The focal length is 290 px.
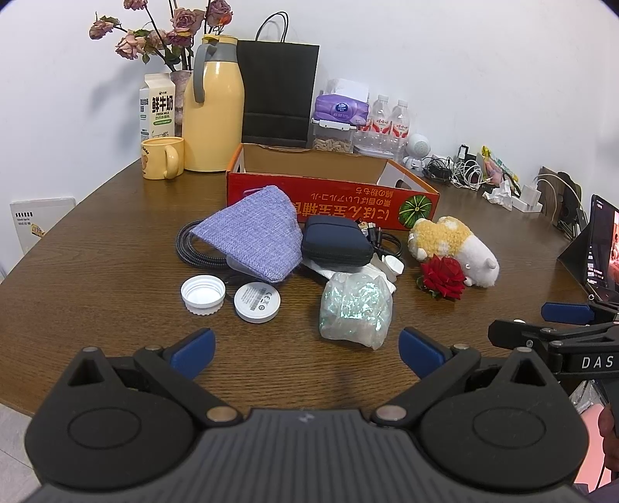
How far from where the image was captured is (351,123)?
2.199 feet

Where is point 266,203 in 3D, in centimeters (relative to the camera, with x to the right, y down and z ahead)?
(-4.6, -6.1, 31.8)

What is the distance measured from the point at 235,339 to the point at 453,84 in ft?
3.26

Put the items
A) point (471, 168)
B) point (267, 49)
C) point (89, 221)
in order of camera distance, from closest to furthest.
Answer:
point (89, 221)
point (267, 49)
point (471, 168)

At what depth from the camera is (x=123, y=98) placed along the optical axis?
653mm

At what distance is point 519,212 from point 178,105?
1047 mm

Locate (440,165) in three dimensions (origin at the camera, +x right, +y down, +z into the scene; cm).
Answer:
(42.8, -30.2, 83.0)

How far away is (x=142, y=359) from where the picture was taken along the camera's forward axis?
0.08 metres

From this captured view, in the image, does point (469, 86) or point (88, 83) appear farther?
point (469, 86)

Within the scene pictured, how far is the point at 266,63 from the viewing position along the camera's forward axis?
598mm

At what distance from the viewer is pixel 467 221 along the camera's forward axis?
0.56 meters

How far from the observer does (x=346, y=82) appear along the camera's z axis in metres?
0.69

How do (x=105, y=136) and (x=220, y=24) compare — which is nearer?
(x=220, y=24)

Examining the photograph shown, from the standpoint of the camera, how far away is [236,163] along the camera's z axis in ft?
1.49

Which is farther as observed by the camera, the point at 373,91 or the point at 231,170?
the point at 373,91

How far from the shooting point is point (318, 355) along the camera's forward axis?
0.737 ft

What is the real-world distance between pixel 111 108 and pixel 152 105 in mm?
296

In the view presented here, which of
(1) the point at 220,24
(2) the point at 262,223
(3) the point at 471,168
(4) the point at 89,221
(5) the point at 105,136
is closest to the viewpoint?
(2) the point at 262,223

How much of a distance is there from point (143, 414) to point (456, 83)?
1.07 metres

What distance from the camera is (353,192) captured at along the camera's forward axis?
0.40m

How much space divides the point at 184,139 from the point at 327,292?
0.52 meters

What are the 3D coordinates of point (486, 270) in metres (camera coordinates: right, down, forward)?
(0.226, 0.015, 0.315)

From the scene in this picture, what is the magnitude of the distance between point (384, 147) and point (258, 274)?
722mm
